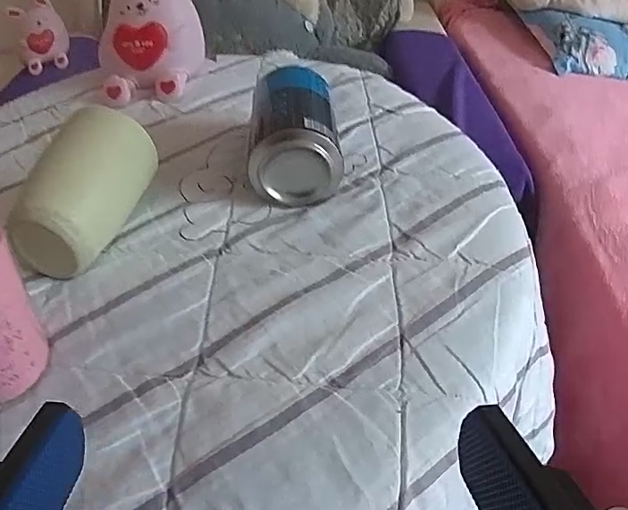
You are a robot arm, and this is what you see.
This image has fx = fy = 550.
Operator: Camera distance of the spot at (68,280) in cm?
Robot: That's 33.1cm.
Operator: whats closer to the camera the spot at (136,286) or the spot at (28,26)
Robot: Should be the spot at (136,286).
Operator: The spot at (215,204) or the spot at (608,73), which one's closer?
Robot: It looks like the spot at (215,204) is nearer.
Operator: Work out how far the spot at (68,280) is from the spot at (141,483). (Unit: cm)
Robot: Around 15.8cm.
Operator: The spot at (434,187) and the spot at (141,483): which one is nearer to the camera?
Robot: The spot at (141,483) is closer to the camera.
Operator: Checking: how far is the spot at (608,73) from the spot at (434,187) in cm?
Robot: My estimate is 81.9cm.
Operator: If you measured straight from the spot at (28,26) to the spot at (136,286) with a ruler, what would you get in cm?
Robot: I'd say 89.9cm.
